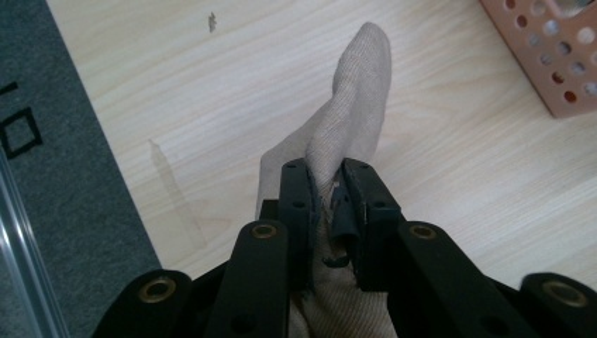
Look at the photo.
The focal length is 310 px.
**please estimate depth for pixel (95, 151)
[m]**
It's roughly 0.888 meters from the lens.

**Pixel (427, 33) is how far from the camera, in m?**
0.233 meters from the camera.

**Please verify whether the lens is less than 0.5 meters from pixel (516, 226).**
Yes.

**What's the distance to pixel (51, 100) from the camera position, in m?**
Its depth is about 0.907 meters.

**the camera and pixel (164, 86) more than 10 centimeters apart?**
Yes.

